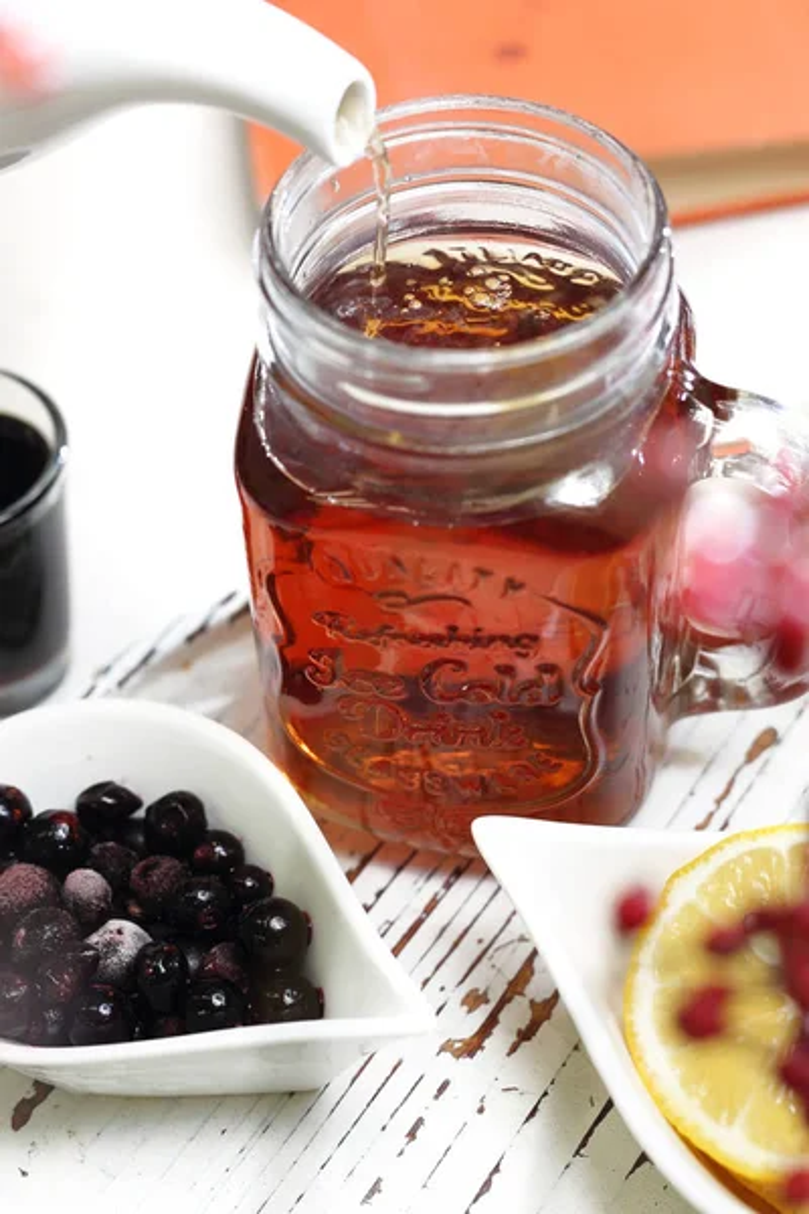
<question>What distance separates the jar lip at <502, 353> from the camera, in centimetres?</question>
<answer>46.3cm from the camera.</answer>
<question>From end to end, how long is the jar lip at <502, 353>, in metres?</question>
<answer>0.069m or so.</answer>
